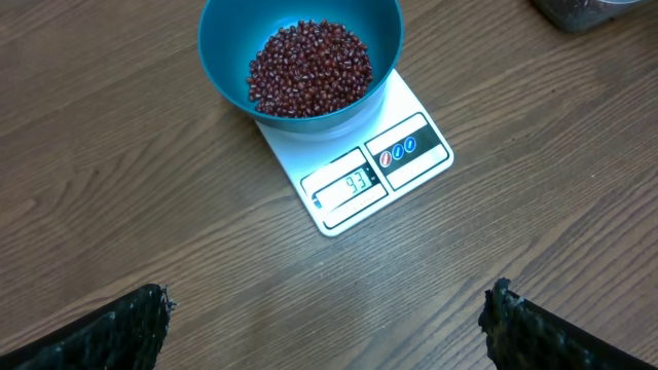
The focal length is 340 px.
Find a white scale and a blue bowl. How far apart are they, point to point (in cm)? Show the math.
White scale: at (355, 164), depth ~ 32.5 cm
Blue bowl: at (241, 22), depth ~ 31.2 cm
Gap across the image ~ 17.2 cm
Depth gap = 32.5 - 31.2 = 1.3 cm
Straight-line distance = sqrt(gap across the image**2 + depth gap**2) = sqrt(17.2**2 + 1.3**2) = 17.2 cm
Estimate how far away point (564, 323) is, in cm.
7.1
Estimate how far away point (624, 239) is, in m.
0.319
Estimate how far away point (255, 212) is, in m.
0.336
